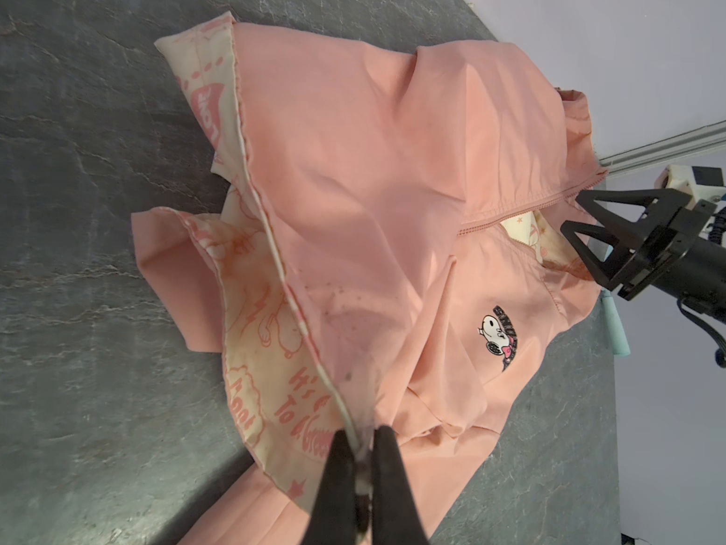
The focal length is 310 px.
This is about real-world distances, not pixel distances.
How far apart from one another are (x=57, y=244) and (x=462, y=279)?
0.286m

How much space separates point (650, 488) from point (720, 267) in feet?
1.818

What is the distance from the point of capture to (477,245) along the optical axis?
313 mm

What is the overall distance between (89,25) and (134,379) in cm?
17.8

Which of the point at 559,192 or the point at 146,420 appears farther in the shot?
the point at 559,192

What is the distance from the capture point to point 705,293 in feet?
0.922

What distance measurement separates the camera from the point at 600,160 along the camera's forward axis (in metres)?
0.743

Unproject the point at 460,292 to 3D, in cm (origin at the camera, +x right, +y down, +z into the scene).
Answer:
(9.1, 1.8, 29.8)

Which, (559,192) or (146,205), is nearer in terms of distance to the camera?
(146,205)

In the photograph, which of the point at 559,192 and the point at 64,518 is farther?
the point at 559,192

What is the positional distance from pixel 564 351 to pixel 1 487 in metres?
0.592

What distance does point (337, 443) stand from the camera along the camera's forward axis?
0.078 metres

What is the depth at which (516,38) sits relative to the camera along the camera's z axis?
48.0 cm

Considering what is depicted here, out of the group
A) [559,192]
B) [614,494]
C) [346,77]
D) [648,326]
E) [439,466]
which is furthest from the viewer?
[648,326]

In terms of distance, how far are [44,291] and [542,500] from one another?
541 millimetres

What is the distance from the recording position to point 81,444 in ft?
0.490

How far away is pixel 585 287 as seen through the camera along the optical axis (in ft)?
1.240

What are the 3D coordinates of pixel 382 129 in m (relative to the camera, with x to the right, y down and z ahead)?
(0.014, -0.102, 0.241)

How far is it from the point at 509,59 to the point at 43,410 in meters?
0.439

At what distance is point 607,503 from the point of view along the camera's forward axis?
54.8cm

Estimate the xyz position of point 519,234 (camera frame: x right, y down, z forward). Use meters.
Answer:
(0.180, -0.041, 0.367)

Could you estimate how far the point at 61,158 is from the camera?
153 mm

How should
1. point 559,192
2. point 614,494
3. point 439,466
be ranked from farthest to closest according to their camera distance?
point 614,494, point 559,192, point 439,466
